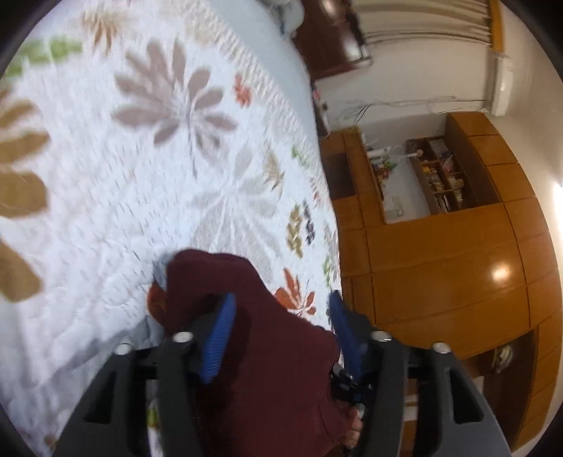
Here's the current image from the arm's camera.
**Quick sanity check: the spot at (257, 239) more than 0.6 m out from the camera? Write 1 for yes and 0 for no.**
0

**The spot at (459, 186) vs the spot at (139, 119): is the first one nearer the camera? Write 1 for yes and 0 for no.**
0

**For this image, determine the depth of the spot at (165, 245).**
0.137 m

